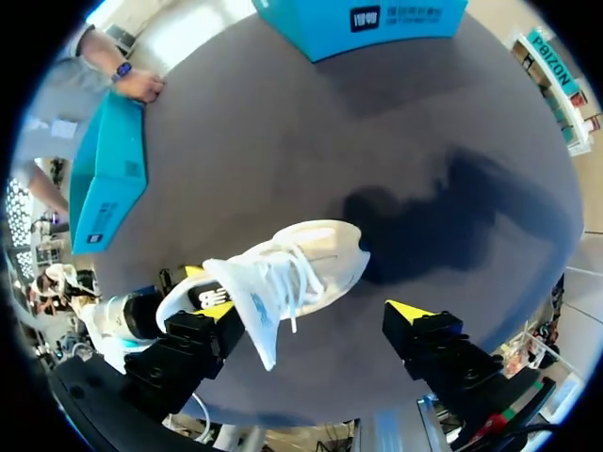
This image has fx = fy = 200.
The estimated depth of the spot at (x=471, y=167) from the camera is 22.1 centimetres.
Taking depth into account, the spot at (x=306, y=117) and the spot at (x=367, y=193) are 14.1 centimetres apart.
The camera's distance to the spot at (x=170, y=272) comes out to 25.5 centimetres.
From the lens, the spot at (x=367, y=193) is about 24.9 centimetres away.
